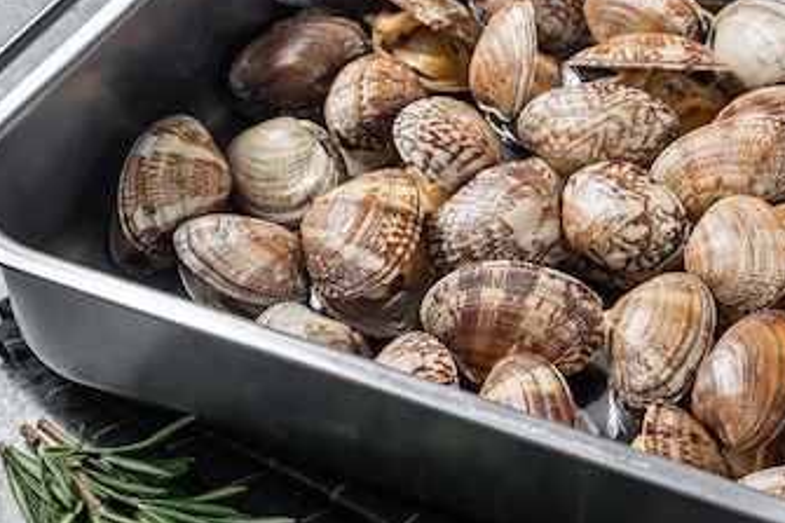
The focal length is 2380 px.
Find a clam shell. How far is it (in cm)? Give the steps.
Position in the image: (514, 315)
Edge pixels: (420, 308), (601, 322)
Apparent span = √((601 − 420)² + (322 − 308)²) = 182 px
True span ≈ 4.3 cm
Depth = focal length × true span / apparent span = 2380 × 4.3 / 182 = 56.2 cm
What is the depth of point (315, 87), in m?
0.643
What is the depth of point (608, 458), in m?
0.505
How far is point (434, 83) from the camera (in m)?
0.648
